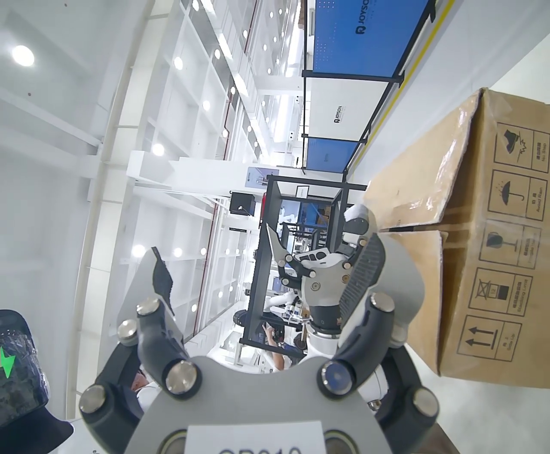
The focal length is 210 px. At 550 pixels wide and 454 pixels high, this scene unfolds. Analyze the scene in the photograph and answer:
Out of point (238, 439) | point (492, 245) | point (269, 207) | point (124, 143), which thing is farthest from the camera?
point (124, 143)

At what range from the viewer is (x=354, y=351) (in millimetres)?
63

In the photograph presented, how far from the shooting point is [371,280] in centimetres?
8.0

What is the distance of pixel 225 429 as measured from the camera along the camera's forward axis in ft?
0.152

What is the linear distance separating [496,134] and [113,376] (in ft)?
0.882

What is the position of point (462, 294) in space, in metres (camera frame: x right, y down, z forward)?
(0.149, 0.056, 0.155)

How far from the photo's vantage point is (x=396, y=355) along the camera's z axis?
2.87 inches

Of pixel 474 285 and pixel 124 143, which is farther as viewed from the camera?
pixel 124 143

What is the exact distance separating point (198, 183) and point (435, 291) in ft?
13.539

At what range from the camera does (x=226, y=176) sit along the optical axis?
3.819 m

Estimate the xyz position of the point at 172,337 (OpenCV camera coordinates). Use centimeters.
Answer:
(-3.4, 3.9, 7.0)

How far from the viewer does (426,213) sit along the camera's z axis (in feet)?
0.650

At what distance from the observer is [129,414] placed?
0.056 meters

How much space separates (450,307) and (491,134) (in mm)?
141

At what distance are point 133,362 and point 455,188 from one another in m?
0.247

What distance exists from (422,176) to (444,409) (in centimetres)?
40.6

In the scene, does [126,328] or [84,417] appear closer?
[84,417]

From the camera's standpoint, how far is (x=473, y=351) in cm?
15.1

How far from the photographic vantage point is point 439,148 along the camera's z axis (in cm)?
20.4

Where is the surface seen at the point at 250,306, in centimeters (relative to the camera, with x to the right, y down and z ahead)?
(-8.8, 35.4, 88.0)

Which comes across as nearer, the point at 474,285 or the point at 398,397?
the point at 398,397

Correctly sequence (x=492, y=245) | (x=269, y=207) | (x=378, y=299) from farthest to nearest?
(x=269, y=207) > (x=492, y=245) > (x=378, y=299)

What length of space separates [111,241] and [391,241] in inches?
158.33
